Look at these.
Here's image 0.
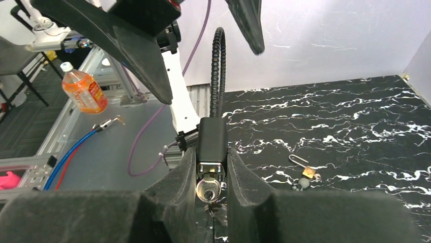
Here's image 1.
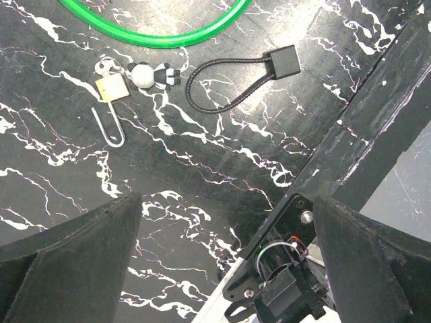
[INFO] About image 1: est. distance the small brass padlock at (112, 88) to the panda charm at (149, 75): 4.3cm.
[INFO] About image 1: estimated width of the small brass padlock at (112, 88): 3.1cm.
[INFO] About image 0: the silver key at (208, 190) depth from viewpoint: 12.3cm.
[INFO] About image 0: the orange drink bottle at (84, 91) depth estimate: 73.7cm.
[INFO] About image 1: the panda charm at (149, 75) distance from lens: 32.3cm.
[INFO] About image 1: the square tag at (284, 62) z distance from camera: 33.9cm.
